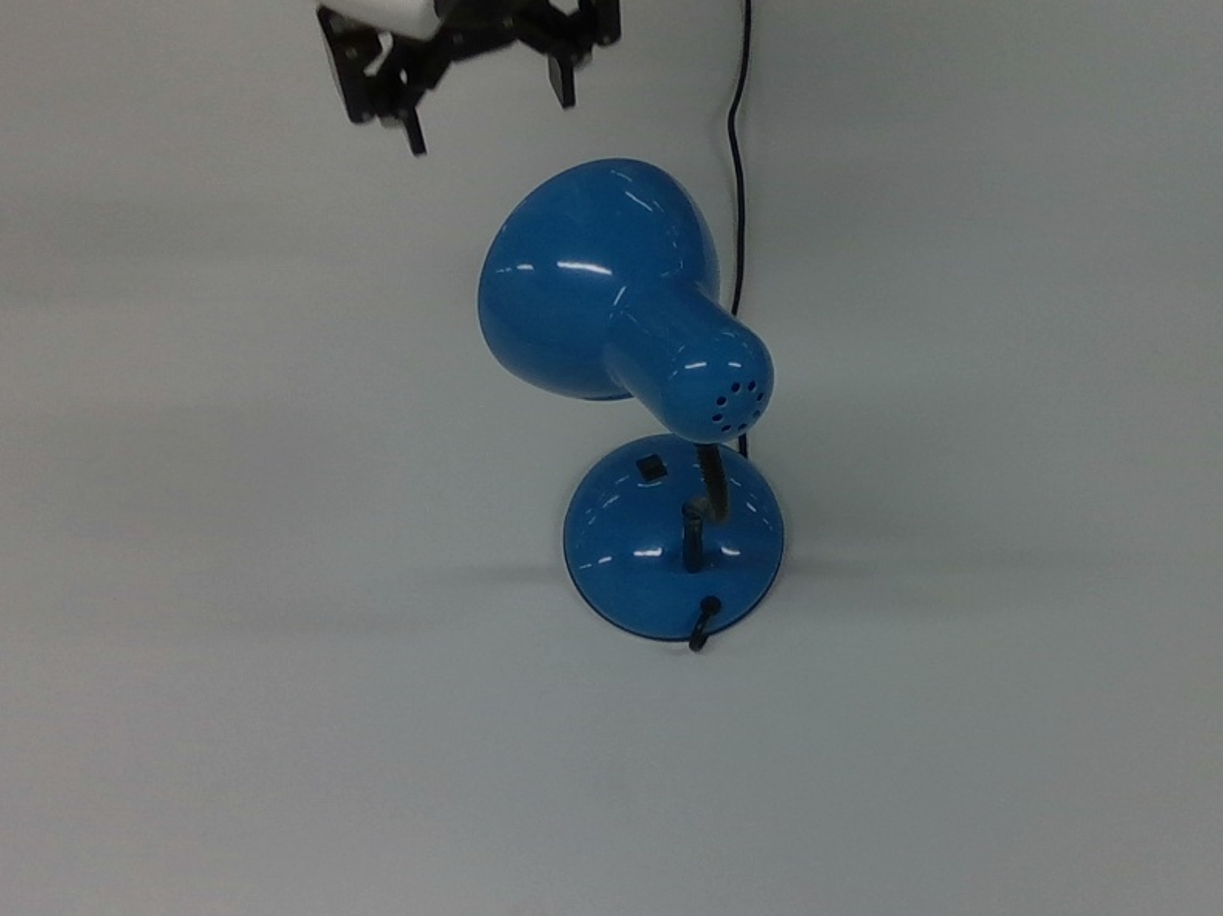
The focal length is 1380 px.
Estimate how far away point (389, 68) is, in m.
0.689
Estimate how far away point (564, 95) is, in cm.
73.4
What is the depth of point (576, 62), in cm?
72.0
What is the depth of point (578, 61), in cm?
71.1
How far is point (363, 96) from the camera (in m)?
0.669
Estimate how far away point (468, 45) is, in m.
0.668
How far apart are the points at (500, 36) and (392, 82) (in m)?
0.062
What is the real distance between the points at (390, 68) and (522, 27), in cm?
7.6
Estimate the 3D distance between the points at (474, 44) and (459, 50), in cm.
1.6
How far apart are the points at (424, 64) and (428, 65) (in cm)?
0.2
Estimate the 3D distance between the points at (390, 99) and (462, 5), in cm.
9.5
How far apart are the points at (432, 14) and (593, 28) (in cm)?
16.9
